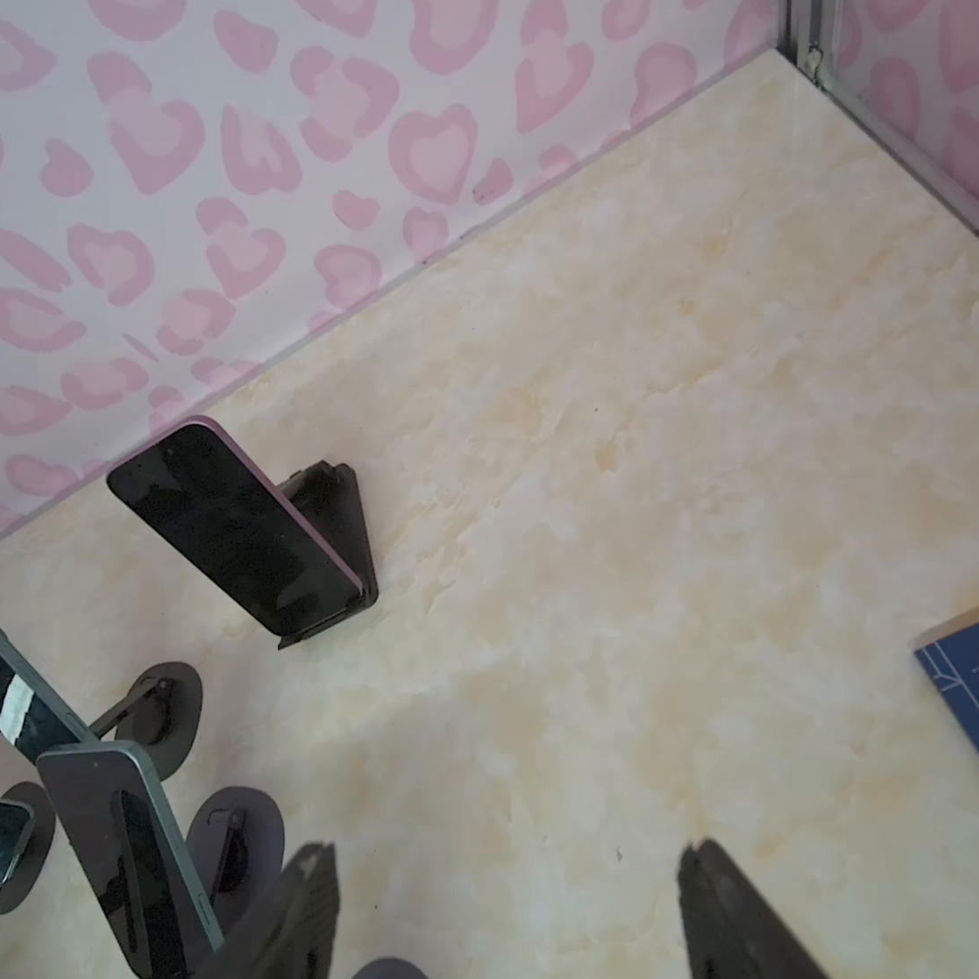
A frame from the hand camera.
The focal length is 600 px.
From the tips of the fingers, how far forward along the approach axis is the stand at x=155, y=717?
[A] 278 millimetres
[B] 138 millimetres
A
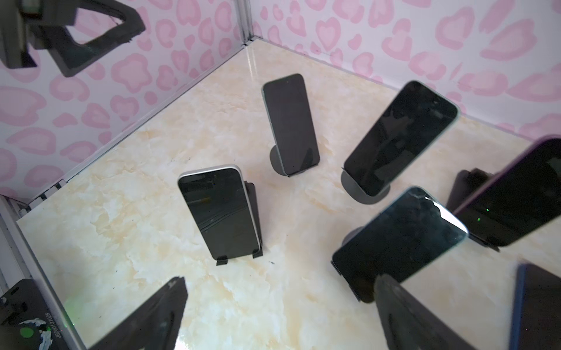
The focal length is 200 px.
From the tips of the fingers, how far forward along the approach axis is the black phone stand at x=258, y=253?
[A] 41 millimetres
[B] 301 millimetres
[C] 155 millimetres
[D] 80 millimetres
C
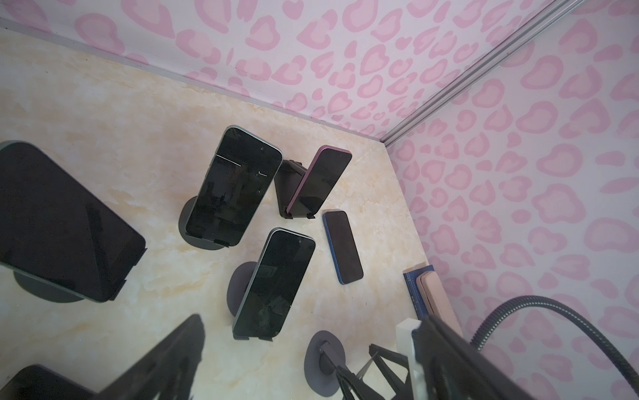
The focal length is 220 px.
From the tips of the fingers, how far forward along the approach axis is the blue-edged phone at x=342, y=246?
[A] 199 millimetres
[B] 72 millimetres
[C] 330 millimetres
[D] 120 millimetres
C
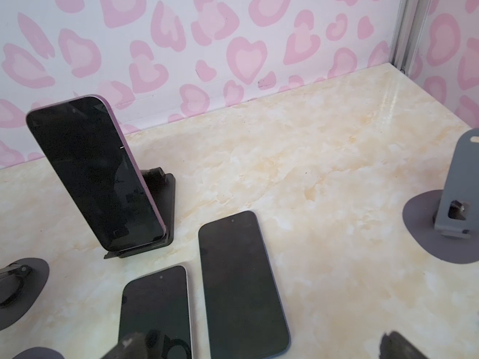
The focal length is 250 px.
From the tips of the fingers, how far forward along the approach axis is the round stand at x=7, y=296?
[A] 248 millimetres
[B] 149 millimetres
B
